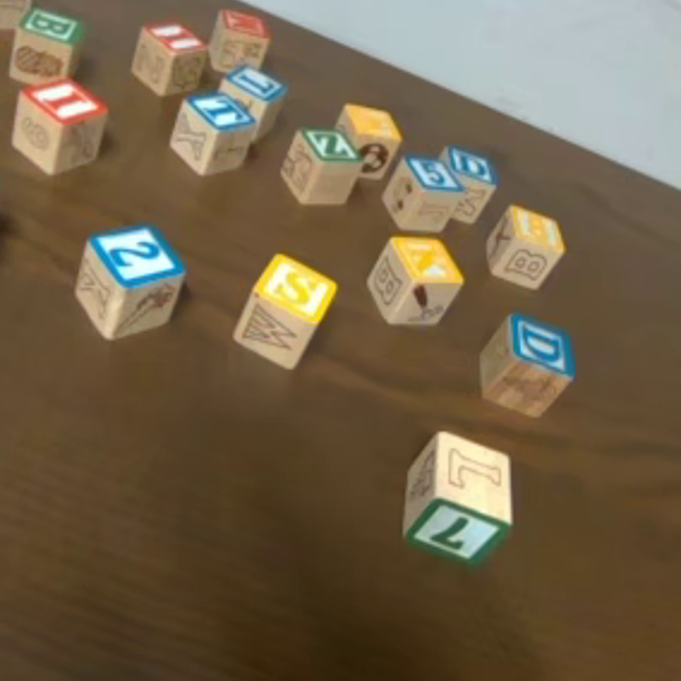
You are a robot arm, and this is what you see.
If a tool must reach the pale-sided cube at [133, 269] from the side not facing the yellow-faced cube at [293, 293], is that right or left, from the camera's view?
left
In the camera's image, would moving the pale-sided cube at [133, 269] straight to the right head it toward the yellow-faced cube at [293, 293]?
yes
